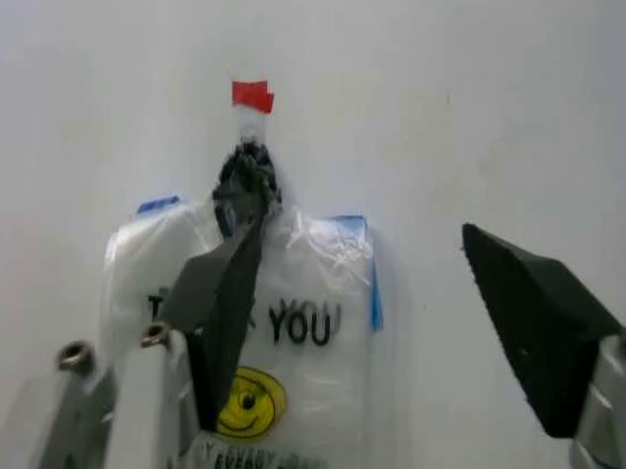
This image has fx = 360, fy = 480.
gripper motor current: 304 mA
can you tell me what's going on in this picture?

a gripper with dark fingertips is reaching toward a see-through plastic bag with a smiley face and black lettering, set against a plain white surface with a bit of red tape above it.

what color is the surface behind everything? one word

white

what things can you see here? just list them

a clear plastic bag, red tape, a black tie, gripper fingers

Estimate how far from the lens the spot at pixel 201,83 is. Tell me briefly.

About 51.0 centimetres.

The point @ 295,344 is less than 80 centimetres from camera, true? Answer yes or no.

Yes.

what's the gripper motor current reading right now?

304 mA

